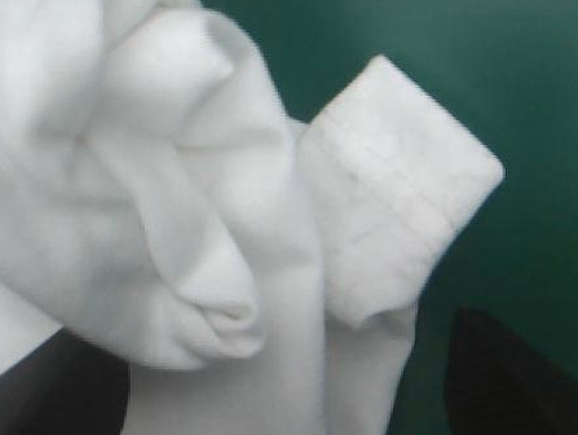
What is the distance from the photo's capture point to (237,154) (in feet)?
0.34

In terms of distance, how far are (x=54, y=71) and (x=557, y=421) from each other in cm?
7.9

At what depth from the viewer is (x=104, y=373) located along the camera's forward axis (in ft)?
0.36

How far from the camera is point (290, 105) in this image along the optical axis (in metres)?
0.14

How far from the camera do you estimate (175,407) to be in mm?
131

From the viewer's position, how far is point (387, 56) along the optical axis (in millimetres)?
134

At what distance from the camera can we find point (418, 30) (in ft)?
0.43

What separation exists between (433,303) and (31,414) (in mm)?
88

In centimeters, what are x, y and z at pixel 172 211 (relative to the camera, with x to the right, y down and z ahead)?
(-1.8, -0.1, 9.9)

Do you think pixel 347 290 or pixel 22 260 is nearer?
pixel 22 260

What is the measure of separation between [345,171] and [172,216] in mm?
37

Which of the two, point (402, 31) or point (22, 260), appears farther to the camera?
point (402, 31)

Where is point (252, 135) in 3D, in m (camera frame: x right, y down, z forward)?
(-0.006, -0.013, 0.102)

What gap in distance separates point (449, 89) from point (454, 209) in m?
0.03

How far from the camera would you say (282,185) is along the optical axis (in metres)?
0.11

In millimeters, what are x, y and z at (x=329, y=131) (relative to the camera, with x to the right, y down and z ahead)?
(8, -17, 122)

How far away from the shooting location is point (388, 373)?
135 mm

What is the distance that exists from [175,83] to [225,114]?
0.01 m

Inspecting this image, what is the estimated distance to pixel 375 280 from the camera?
11.9cm

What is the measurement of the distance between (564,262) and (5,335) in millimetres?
114

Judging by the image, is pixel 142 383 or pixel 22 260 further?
pixel 142 383
